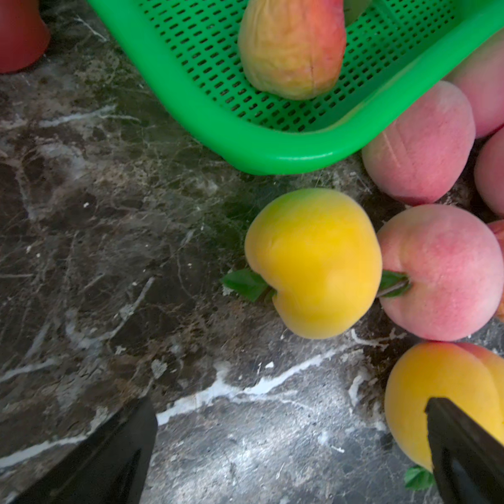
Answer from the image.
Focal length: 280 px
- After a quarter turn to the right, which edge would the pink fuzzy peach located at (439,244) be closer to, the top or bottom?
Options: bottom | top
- bottom
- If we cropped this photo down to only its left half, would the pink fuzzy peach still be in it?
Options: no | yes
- no
